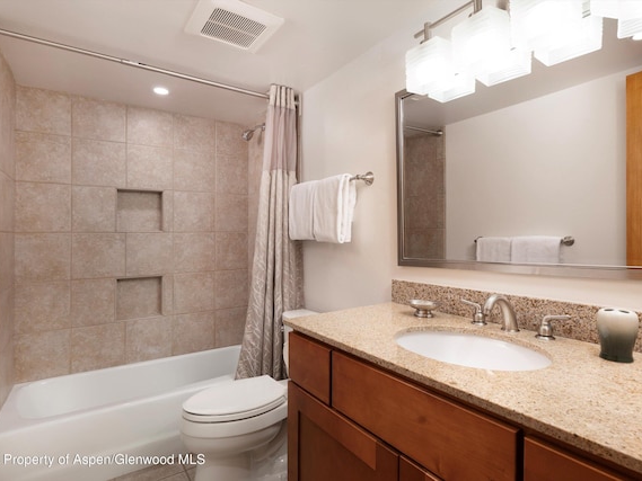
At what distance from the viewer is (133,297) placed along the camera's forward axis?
257 centimetres

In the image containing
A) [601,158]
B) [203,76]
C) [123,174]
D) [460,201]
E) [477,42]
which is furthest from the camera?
[123,174]

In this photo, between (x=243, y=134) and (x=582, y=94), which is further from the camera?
(x=243, y=134)

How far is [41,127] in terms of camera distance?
7.27ft

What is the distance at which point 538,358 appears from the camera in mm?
933

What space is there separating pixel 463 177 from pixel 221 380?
1.93 metres

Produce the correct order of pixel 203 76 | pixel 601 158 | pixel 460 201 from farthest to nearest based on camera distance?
pixel 203 76
pixel 460 201
pixel 601 158

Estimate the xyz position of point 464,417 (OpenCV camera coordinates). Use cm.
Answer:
(29, 35, 67)

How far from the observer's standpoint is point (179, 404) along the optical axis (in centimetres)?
197

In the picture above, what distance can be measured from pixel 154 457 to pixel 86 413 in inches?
17.5

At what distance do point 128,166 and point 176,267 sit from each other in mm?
837

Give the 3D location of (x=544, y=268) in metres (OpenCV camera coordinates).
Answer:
(0.72, 0.09, 1.10)

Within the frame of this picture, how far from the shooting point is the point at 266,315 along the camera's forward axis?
212cm

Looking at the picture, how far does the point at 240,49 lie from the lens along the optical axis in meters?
1.74

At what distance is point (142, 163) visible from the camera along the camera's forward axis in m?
2.54

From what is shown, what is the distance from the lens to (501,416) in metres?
0.62

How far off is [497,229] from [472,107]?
0.49m

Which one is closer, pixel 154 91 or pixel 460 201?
pixel 460 201

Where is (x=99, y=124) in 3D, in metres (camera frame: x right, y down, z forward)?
(-1.57, -0.82, 2.39)

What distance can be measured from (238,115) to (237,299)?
1550 millimetres

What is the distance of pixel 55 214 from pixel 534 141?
108 inches

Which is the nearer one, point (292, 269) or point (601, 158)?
point (601, 158)

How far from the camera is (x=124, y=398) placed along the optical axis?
2.40 metres
